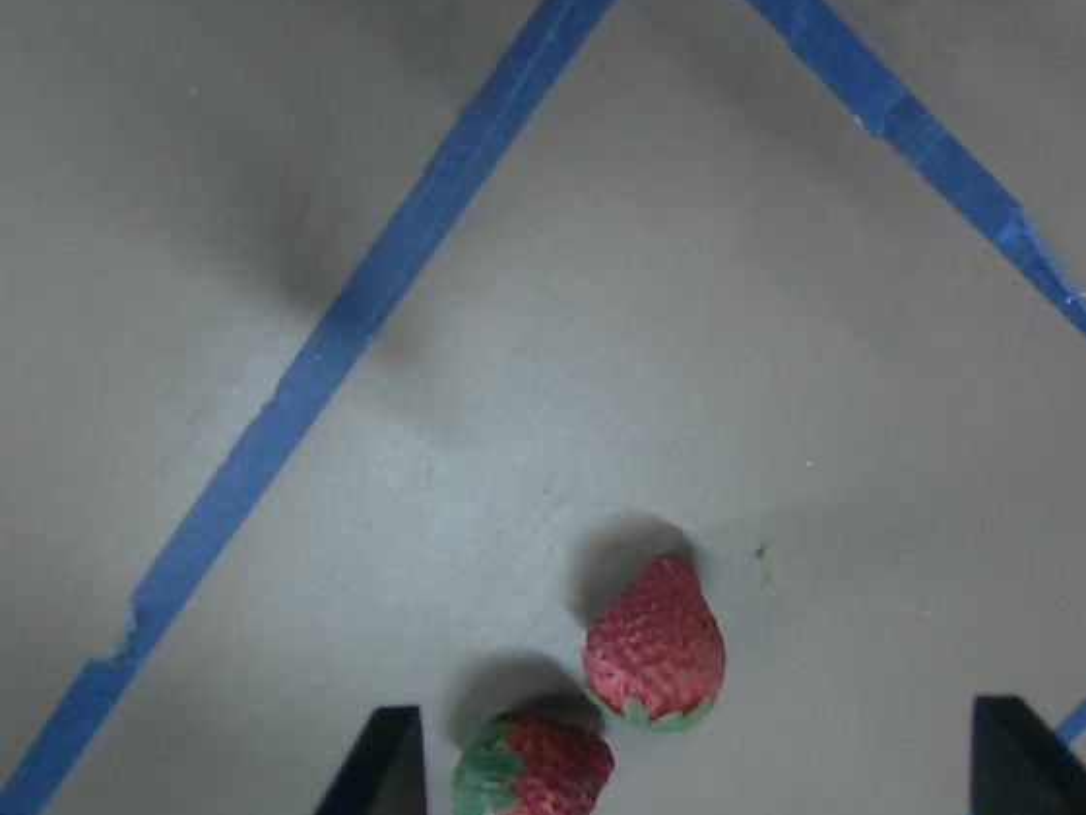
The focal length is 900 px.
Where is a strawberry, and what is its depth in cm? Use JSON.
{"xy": [652, 656], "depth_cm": 19.1}
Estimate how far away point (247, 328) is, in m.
0.170
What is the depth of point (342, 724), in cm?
21.1
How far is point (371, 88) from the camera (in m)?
0.158
